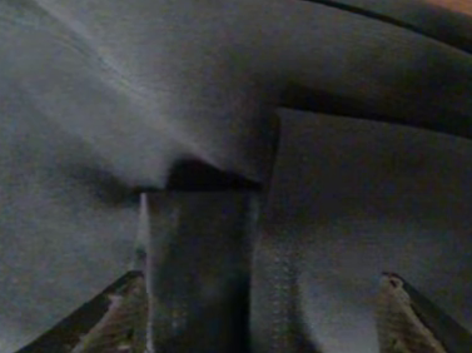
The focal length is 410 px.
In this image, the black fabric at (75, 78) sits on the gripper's left.
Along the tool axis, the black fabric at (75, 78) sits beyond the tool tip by 5.8 cm.
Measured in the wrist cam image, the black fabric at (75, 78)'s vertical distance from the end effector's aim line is 3.9 cm up.
